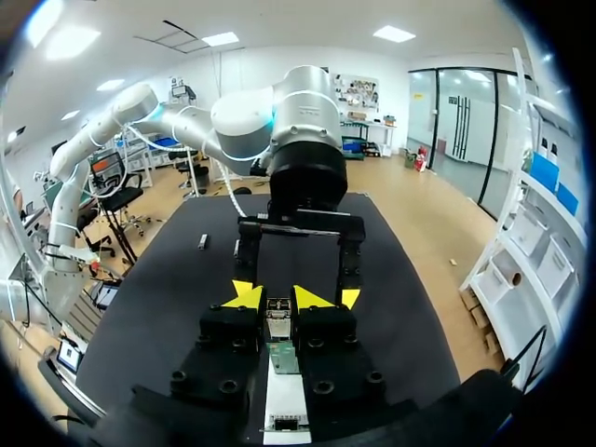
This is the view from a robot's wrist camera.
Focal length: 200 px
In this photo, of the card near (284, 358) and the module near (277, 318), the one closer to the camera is the module.
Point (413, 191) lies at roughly 2.34 meters from the camera.
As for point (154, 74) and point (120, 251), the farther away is point (154, 74).
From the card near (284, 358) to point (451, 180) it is 4.07 meters.
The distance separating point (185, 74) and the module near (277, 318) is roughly 4.82 meters.
